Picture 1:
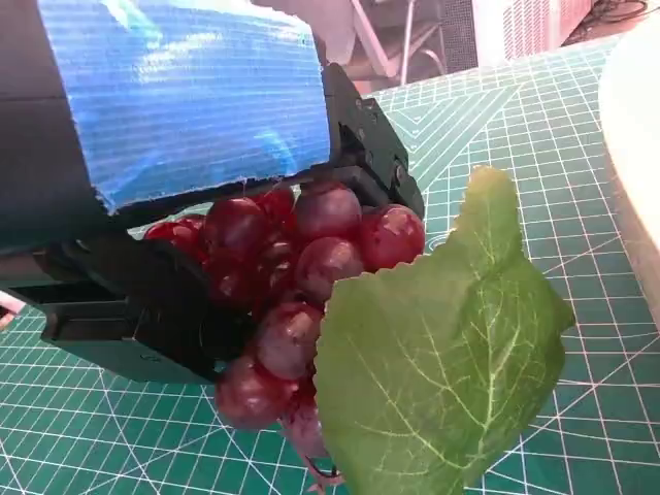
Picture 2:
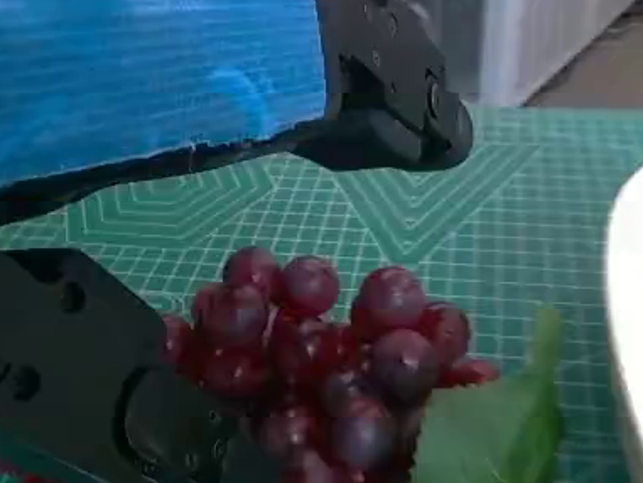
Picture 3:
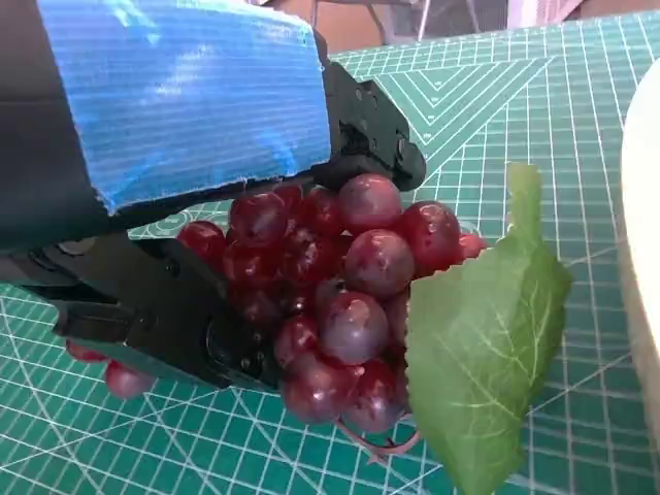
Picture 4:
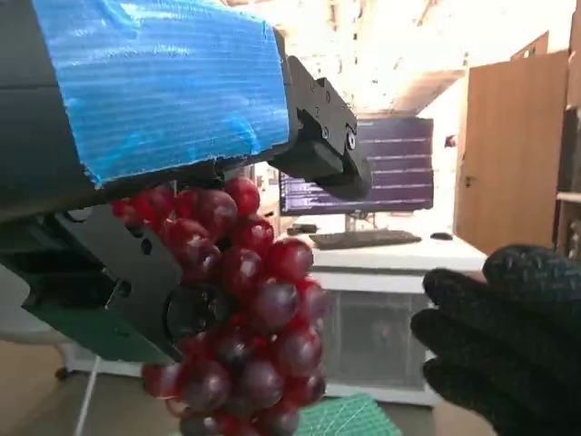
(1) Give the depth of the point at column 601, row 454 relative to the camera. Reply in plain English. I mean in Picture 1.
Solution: Seen from the camera, the point at column 601, row 454 lies at a depth of 9.5 cm.
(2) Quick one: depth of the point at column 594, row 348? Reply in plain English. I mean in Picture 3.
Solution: Seen from the camera, the point at column 594, row 348 lies at a depth of 12.7 cm.
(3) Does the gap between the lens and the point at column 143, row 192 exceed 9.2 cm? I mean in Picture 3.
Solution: nope
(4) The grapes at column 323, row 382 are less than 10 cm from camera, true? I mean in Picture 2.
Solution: nope
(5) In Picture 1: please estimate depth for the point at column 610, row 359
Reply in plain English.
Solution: The point at column 610, row 359 appears at a camera distance of 11.1 cm.
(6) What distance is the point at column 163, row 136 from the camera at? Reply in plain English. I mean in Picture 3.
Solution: The photo places the point at column 163, row 136 at a depth of 5.6 cm.
